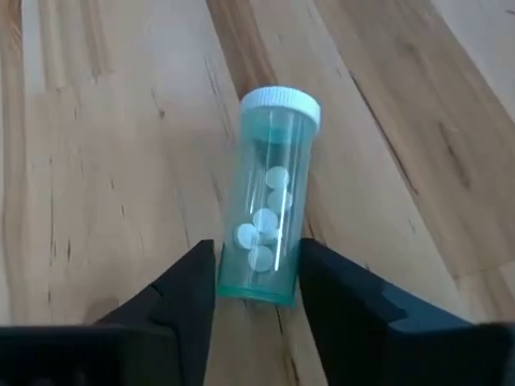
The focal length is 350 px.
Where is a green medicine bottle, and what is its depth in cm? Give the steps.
Location: (278, 110)
Endpoints: (255, 300), (283, 87)
Size in pixels = sqrt((283 - 255)**2 + (300 - 87)**2) = 215 px
Physical size ~ 6.0 cm
Depth = focal length * physical size / size in pixels = 350 * 6.0 / 215 = 9.8 cm
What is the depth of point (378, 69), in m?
0.132
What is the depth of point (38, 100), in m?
0.147
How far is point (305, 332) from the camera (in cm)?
10.3
